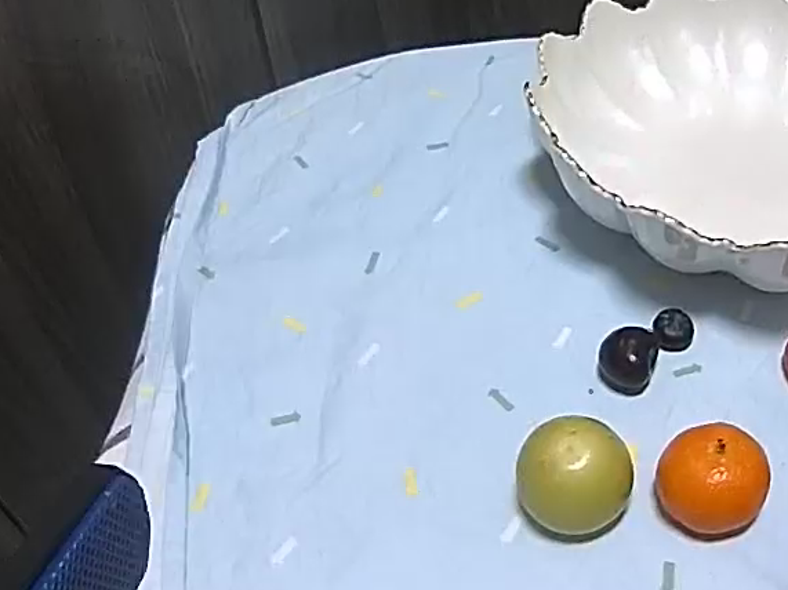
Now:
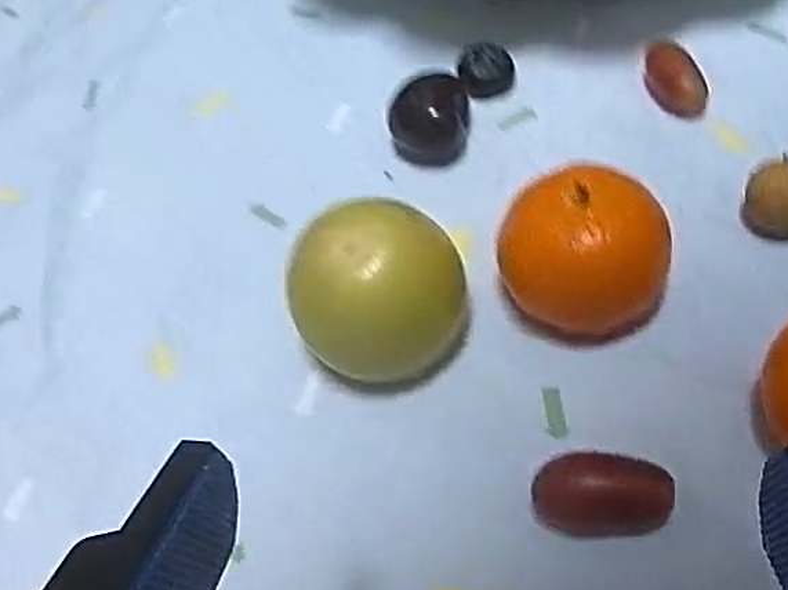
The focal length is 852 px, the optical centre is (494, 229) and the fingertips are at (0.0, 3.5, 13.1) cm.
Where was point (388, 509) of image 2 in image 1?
out of view
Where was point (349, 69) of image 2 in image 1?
[576, 302]
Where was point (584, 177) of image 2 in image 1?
[725, 434]
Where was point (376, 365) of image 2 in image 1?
[564, 524]
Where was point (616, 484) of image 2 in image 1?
out of view
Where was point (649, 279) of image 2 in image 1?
[749, 507]
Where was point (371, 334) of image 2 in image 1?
[567, 504]
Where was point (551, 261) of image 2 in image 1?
[690, 483]
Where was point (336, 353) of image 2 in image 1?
[540, 511]
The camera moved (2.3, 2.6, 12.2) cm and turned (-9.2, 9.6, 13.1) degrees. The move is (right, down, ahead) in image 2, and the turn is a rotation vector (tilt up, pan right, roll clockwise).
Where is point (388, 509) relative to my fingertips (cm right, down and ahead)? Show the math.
Match in image 1: out of view, so can't triangulate
Depth: about 20.5 cm
Right of the camera: about -2.7 cm
Down from the camera: about 7.1 cm
Offset = (right, down, depth) - fingertips = (-2.7, 7.1, 20.5) - (0.0, 3.5, 13.1) = (-2.7, 3.6, 7.4) cm
Between the fingers? no
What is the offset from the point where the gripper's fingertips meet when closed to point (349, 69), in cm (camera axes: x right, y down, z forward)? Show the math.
Match in image 1: (576, 302)
Lens distortion: small
With the camera's turn undone = (576, 302) rotated by (9.2, -9.6, -13.1) degrees = (433, 162)
Shift in y = 162 - 69 = 93 px
Pixels from centre = 162 - 229 = -67 px
Depth = (focal length * move down - pixels from centre * move ahead) / shift = (852 * 2.6 - (-67) * 12.2) / 93 = (2215.2 - (-817.4)) / 93 = 3032.6 / 93 = 32.6 cm
Right of the camera: about -5.7 cm
Down from the camera: about -6.3 cm
Offset = (right, down, depth) - fingertips = (-5.7, -6.3, 32.6) - (0.0, 3.5, 13.1) = (-5.7, -9.8, 19.5) cm
Between the fingers? no
